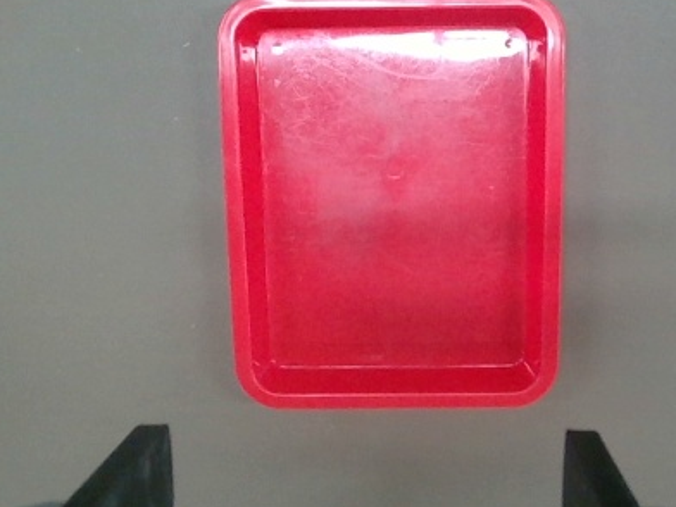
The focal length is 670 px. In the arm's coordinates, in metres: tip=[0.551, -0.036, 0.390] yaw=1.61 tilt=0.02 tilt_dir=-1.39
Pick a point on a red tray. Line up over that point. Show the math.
Red tray: at (392, 200)
Where the gripper would land: (409, 217)
Offset right in the image ~ -0.013 m
Offset up in the image ~ 0.015 m
Image right, in the arm's axes = (cos(yaw), sin(yaw)) = (cos(1.61), sin(1.61)) = (-0.039, 0.999)
Image up, in the arm's axes = (-sin(yaw), cos(yaw)) = (-0.999, -0.039)
Move = offset right * image right + offset up * image up = -0.013 * (-0.039, 0.999) + 0.015 * (-0.999, -0.039) = (-0.014, -0.014) m
Target = tip + move = (0.551, -0.036) + (-0.014, -0.014) = (0.537, -0.050) m
Length of the move = sqrt((-0.014)**2 + (-0.014)**2) = 0.01980 m
Lined up before the move (within 0.02 m)? 0.01980 < 0.02, so yes
